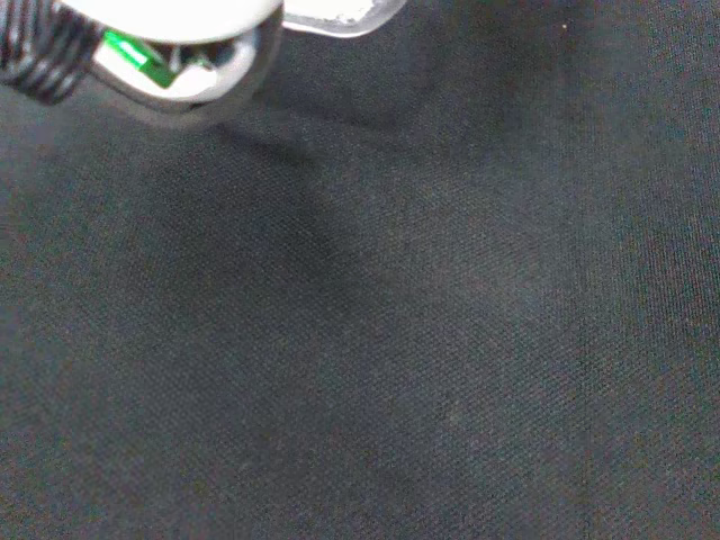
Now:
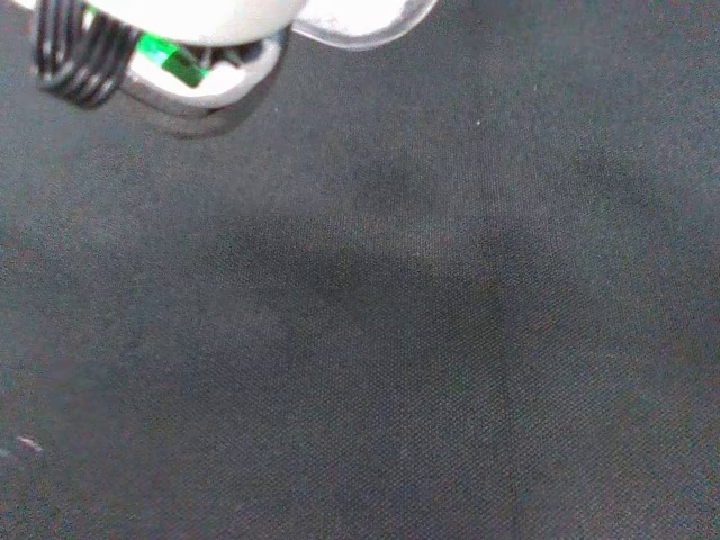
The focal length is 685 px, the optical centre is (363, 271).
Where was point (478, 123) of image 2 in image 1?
[567, 24]
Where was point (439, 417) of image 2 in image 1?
[500, 381]
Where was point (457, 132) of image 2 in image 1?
[541, 31]
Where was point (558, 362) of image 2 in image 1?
[648, 329]
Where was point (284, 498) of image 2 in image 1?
[304, 462]
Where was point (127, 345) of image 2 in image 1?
[116, 248]
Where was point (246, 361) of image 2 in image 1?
[266, 285]
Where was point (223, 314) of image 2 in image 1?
[240, 223]
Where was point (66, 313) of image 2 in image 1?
[39, 197]
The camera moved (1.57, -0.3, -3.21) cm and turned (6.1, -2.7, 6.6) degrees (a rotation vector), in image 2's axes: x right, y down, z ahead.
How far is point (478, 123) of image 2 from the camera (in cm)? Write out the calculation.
Match in image 1: (567, 24)
Lens distortion: small
Without the rotation = (567, 24) rotated by (-6.1, 2.7, -6.6) degrees = (570, 78)
Disparity in x = 570 − 478 = 92 px
Pixels from centre = 570 − 363 = 207 px
Depth = (focal length × move right − pixels from centre × move ahead) / disparity = (685 × 1.57 − 207 × (-3.21)) / 92 = (1075.45 − (-664.47)) / 92 = 1739.92 / 92 = 18.9 cm
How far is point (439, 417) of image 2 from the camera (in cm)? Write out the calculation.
Match in image 1: (500, 381)
Lens distortion: small
Without the rotation = (500, 381) rotated by (-6.1, 2.7, -6.6) degrees = (554, 440)
Disparity in x = 554 − 439 = 115 px
Pixels from centre = 554 − 363 = 191 px
Depth = (focal length × move right − pixels from centre × move ahead) / disparity = (685 × 1.57 − 191 × (-3.21)) / 115 = (1075.45 − (-613.11)) / 115 = 1688.56 / 115 = 14.7 cm
